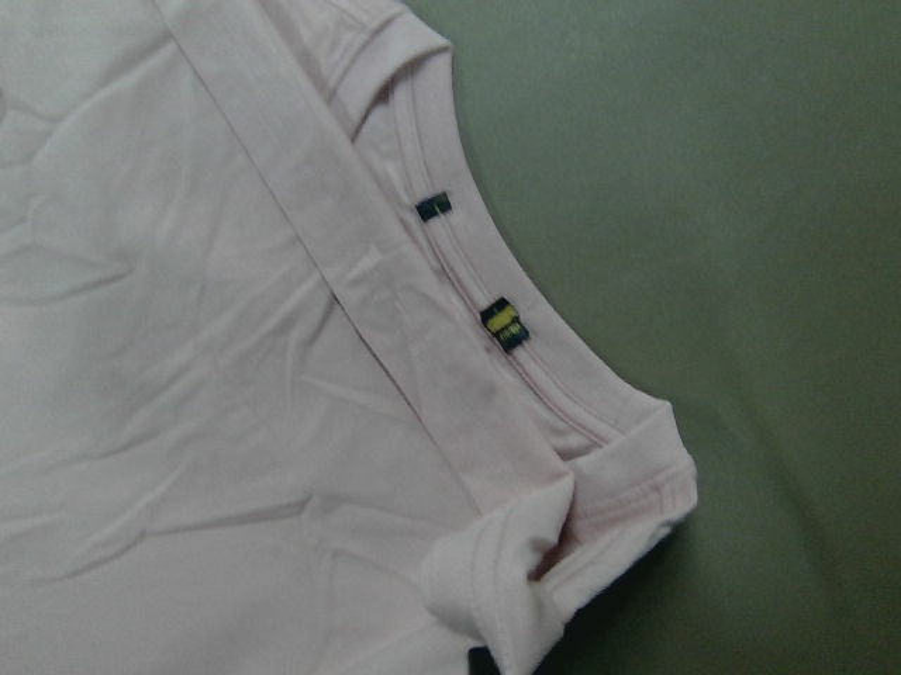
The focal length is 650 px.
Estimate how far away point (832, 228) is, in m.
0.220
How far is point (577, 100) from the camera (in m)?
0.235
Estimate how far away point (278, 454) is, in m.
0.256
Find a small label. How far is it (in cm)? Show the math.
Pixel: (499, 317)
Endpoints: (491, 305), (519, 343)
Span in pixels = √((519 - 491)² + (343 - 305)²) = 47 px
Real span ≈ 1.7 cm
Distance = focal length × real span / span in pixels = 650 × 1.7 / 47 = 23.5 cm
